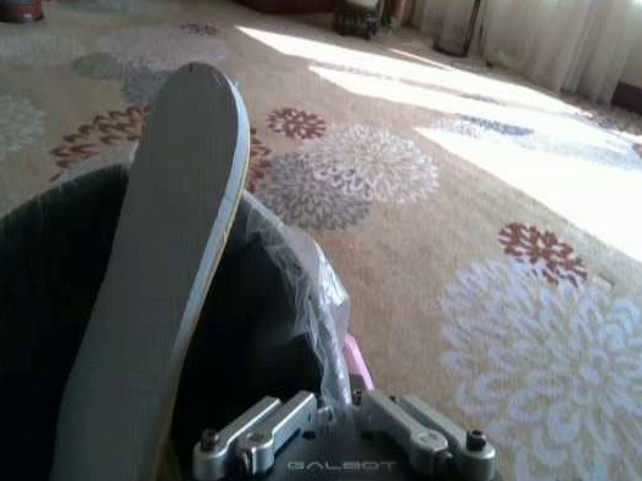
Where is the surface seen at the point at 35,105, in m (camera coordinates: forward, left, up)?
(1.192, 0.869, 0.309)

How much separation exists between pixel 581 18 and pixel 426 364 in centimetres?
197.1

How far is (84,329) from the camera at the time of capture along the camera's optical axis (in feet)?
0.771

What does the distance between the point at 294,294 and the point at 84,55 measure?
1748mm

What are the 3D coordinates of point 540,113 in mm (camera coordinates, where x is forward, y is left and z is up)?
(1881, -1014, 437)

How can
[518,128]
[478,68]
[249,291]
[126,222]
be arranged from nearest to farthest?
1. [249,291]
2. [126,222]
3. [518,128]
4. [478,68]

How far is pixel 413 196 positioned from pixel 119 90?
1.023 meters

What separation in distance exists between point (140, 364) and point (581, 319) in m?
0.947

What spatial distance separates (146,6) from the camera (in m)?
2.244

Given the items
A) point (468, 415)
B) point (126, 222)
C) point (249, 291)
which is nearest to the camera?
point (249, 291)

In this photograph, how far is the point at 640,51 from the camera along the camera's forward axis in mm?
2079

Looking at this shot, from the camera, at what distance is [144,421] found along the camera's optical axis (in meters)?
0.170

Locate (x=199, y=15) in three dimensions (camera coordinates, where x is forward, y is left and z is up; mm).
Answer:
(2268, 691, 957)

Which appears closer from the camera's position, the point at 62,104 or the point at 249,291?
the point at 249,291

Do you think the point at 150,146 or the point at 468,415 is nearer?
the point at 150,146

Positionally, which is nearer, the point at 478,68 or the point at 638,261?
the point at 638,261

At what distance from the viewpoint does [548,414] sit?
0.675 metres

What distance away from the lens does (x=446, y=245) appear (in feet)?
3.251

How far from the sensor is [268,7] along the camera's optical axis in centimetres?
258.8

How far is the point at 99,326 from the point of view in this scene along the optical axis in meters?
0.205

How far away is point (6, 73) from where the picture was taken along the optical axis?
1.322 m

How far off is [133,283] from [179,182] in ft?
0.150

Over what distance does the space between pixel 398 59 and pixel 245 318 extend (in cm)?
223.4
